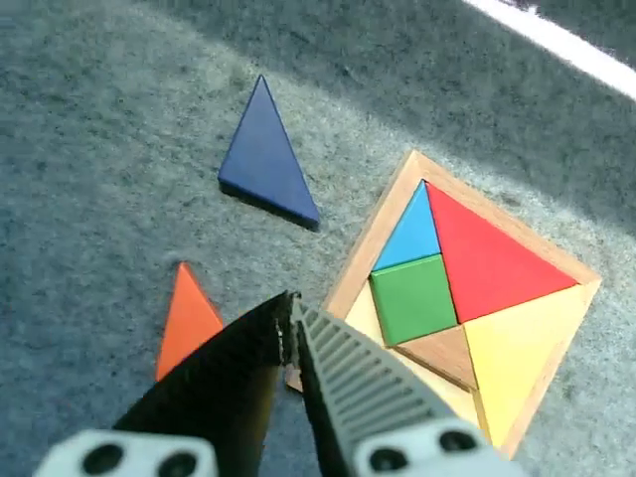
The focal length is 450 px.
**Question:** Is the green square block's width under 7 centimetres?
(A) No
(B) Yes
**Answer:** B

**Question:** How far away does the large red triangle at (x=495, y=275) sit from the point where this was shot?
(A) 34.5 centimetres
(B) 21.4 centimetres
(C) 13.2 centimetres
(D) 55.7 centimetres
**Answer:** B

